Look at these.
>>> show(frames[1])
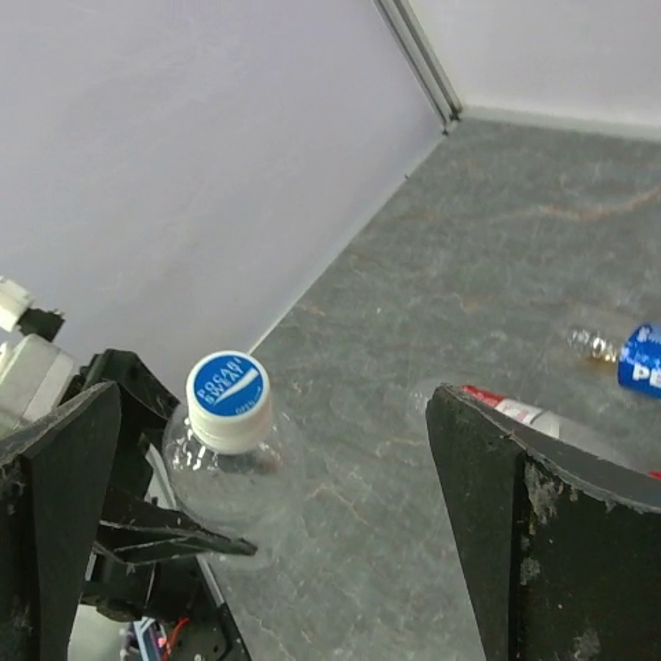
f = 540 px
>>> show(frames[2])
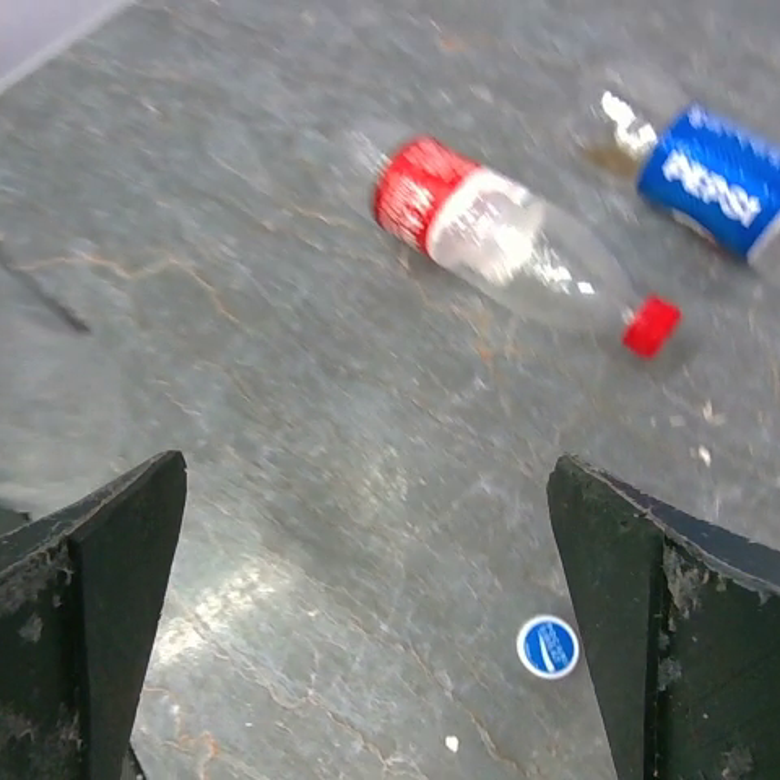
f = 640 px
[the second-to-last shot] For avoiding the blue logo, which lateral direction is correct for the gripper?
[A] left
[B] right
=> B
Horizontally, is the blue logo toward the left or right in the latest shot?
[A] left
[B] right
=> B
